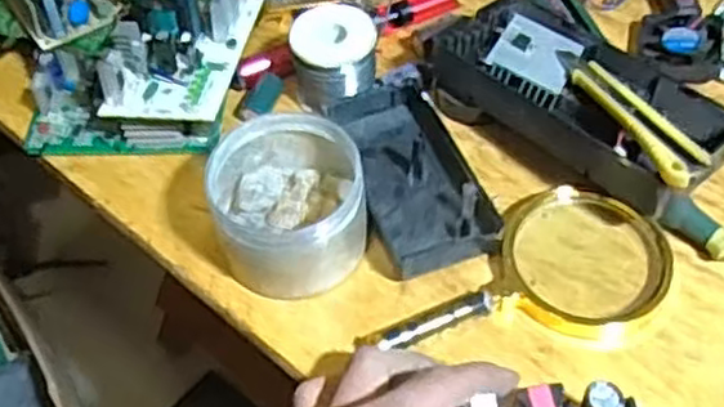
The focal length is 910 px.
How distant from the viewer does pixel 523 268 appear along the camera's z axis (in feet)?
1.645

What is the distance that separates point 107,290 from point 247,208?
2.078 feet

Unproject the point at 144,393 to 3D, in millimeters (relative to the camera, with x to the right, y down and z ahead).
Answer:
(-247, 216, 1034)

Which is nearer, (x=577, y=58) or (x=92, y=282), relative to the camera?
(x=577, y=58)

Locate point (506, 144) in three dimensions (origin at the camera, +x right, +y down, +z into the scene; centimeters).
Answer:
(8.8, -3.6, 55.2)

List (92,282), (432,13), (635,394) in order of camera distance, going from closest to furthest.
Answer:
1. (635,394)
2. (432,13)
3. (92,282)

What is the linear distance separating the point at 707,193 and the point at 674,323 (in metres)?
0.088

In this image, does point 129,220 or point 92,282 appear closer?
point 129,220

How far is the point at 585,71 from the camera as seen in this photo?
1.732 feet

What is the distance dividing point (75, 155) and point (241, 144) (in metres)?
0.131

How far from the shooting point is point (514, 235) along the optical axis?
506mm

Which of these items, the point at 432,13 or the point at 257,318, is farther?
the point at 432,13

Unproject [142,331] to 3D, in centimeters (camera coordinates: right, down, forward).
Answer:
(-25.5, 14.9, 105.1)

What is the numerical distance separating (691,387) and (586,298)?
68mm

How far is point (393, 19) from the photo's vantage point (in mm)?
612

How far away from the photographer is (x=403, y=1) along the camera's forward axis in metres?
0.607

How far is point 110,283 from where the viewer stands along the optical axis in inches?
42.89

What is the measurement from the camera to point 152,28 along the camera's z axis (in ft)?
1.822

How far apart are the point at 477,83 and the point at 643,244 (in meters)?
0.133

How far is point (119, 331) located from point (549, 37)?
691 millimetres

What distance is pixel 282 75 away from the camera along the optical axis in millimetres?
582

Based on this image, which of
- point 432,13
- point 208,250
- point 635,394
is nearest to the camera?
point 635,394

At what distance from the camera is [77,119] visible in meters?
0.575
